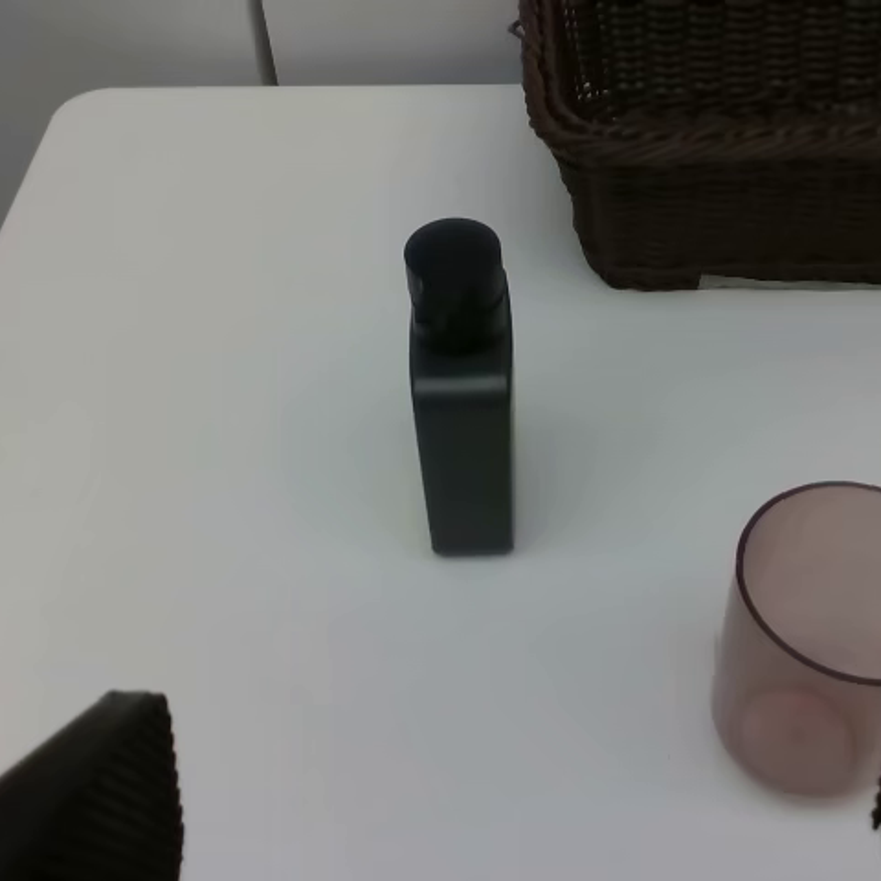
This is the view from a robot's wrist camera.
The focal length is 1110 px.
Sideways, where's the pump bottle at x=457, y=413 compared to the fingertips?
Left: 1.6 cm
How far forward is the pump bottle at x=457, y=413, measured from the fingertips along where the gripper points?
23.2 cm
